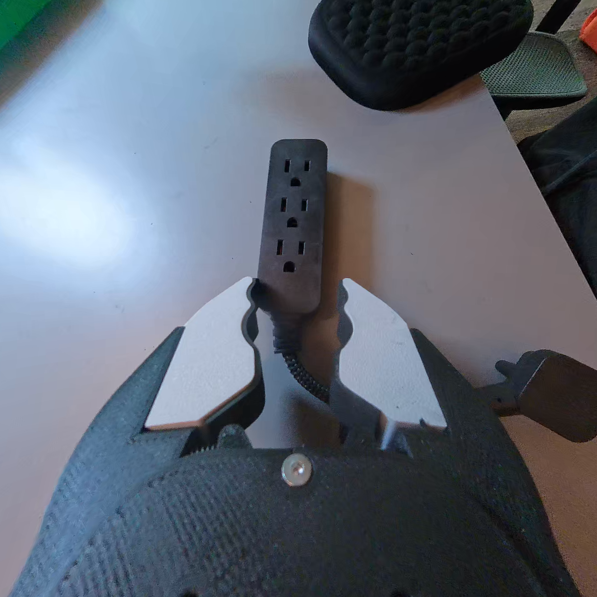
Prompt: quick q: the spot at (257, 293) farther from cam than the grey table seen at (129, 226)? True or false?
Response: false

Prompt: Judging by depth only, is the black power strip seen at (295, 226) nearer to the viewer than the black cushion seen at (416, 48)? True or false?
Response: true

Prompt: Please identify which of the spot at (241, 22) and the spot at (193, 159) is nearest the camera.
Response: the spot at (193, 159)

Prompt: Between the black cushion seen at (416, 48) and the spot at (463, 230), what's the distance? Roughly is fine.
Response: about 15cm

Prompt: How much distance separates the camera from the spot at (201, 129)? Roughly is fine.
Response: about 20cm

